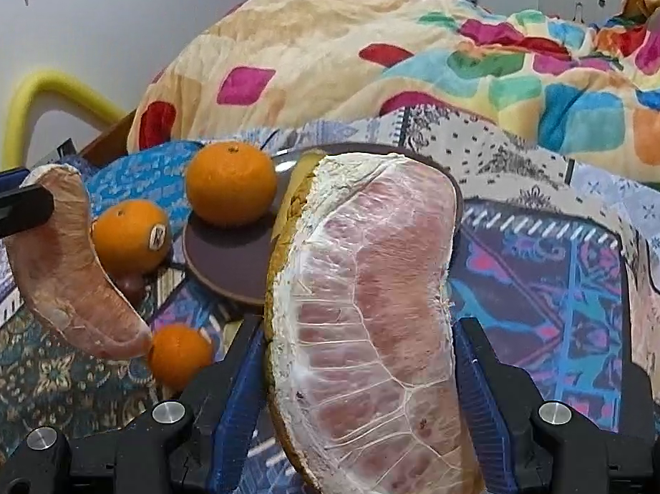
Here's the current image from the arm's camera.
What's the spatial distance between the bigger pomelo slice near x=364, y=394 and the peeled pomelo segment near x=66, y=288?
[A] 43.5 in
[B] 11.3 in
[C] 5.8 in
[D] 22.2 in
[C] 5.8 in
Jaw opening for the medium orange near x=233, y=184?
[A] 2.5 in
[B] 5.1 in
[A] 2.5 in
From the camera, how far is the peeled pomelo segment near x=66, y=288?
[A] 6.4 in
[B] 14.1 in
[A] 6.4 in
